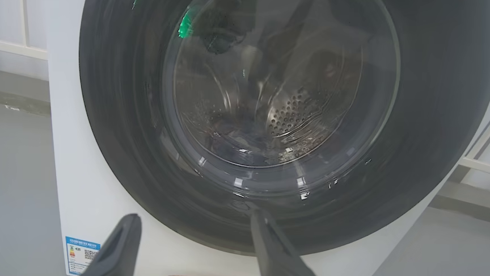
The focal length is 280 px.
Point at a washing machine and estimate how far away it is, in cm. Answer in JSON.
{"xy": [288, 92], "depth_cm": 38.6}
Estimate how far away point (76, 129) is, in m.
0.404
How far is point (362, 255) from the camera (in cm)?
48.9
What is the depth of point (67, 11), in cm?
31.9
